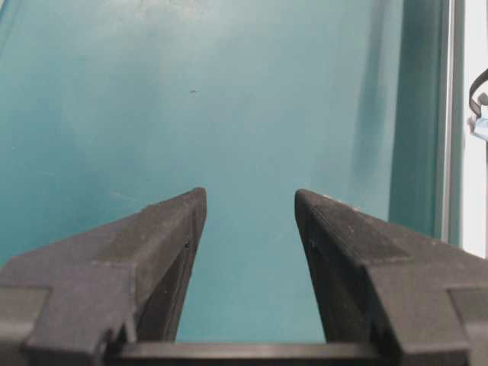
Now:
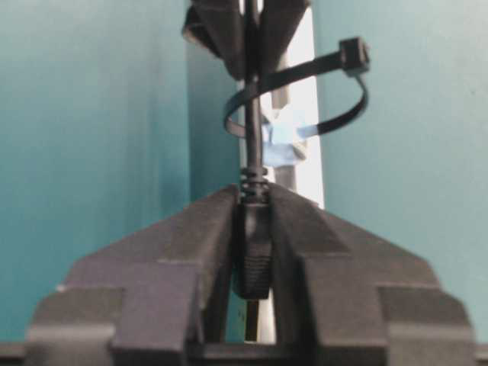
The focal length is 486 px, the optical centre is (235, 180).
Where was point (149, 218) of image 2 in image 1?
[357, 173]
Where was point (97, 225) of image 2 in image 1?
[313, 170]
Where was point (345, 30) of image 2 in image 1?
out of view
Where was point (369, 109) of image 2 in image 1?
out of view
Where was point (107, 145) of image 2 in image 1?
[329, 110]
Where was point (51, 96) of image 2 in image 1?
[289, 64]
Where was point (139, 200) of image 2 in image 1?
[350, 157]
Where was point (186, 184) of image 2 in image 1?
[390, 153]
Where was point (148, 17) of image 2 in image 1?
[372, 21]
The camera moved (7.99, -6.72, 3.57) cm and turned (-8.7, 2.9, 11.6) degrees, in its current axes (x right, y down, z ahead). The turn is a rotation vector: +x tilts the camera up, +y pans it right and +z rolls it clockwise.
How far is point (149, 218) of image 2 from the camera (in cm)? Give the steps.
Match in image 1: (357, 173)
Lens distortion: small
With the camera's turn undone = (357, 173) rotated by (8.7, -2.9, -11.6) degrees = (322, 77)
Parallax in x = 322 - 149 = 173 px
Pixels from centre = 322 - 235 = 87 px
Depth = (focal length × move right - pixels from centre × move ahead) / parallax = (486 × 7.99 - 87 × 3.57) / 173 = (3883.14 - 310.59) / 173 = 3572.55 / 173 = 20.7 cm
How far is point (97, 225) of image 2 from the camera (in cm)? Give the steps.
Match in image 1: (313, 170)
Lens distortion: small
With the camera's turn undone = (313, 170) rotated by (8.7, -2.9, -11.6) degrees = (278, 83)
Parallax in x = 278 - 97 = 181 px
Pixels from centre = 278 - 235 = 43 px
Depth = (focal length × move right - pixels from centre × move ahead) / parallax = (486 × 7.99 - 43 × 3.57) / 181 = (3883.14 - 153.51) / 181 = 3729.63 / 181 = 20.6 cm
